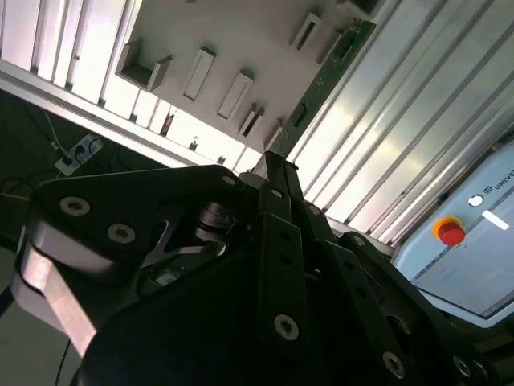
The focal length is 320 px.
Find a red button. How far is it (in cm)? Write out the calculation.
Pixel: (452, 235)
Endpoints: (443, 225), (459, 243)
Apparent size = √((459 - 443)² + (243 - 225)²) = 24 px
Actual size ≈ 3.0 cm
Distance = focal length × actual size / apparent size = 320 × 3.0 / 24 = 40.0 cm
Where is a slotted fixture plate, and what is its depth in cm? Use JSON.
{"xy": [422, 102], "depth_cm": 36.6}
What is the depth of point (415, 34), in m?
0.331
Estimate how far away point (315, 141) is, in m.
0.396
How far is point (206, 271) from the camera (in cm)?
7.8
